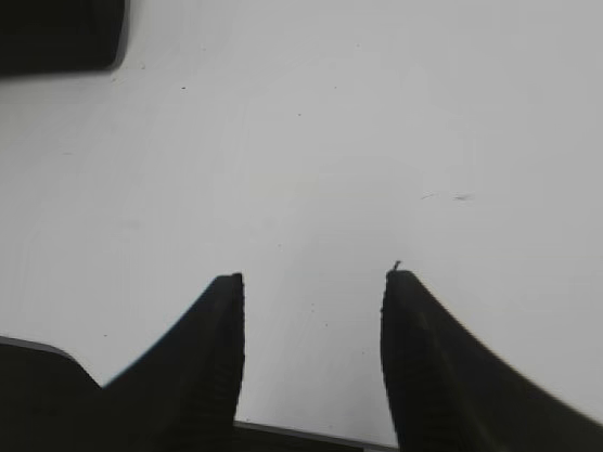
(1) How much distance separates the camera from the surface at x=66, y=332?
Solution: 30.9 cm
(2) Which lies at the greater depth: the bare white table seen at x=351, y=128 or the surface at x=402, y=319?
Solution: the bare white table seen at x=351, y=128
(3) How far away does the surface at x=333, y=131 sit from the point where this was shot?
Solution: 38.4 cm
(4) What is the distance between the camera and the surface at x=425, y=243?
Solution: 34.2 cm
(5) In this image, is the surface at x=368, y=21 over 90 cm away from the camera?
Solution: no
